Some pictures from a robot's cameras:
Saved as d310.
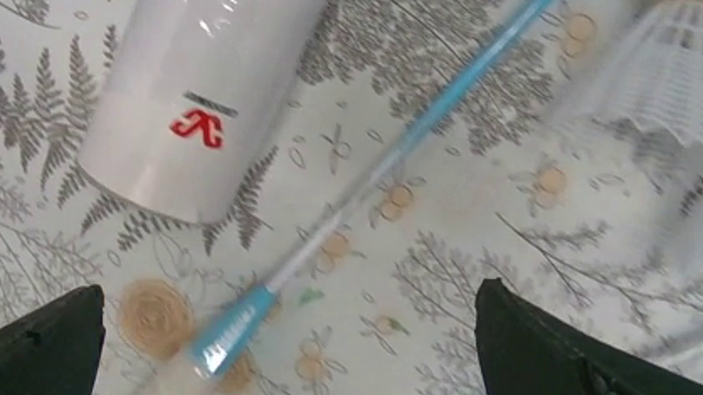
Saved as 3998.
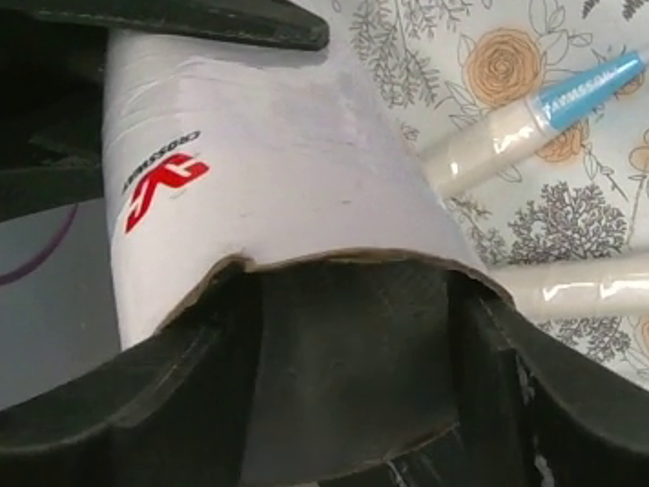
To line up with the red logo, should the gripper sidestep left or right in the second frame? left
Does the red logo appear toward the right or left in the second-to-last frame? left
